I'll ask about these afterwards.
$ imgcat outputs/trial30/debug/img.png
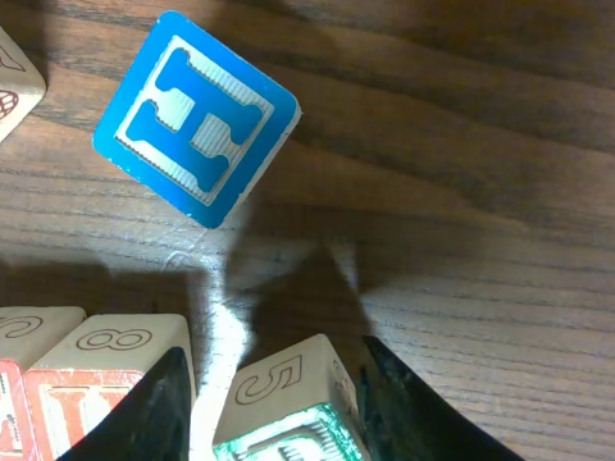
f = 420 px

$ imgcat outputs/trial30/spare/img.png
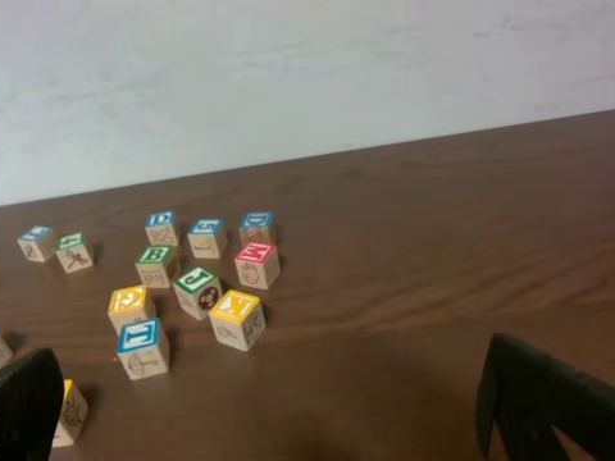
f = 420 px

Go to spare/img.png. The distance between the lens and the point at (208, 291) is 0.344 m.
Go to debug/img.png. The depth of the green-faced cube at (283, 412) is 0.085 m.
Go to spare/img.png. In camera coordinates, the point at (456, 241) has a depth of 0.409 m.
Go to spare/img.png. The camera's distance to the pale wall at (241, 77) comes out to 0.553 m.
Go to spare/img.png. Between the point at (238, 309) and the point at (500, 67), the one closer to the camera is the point at (238, 309).
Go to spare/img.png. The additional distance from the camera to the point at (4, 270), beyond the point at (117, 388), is 0.152 m.
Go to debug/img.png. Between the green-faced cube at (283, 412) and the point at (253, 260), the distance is 0.042 m.
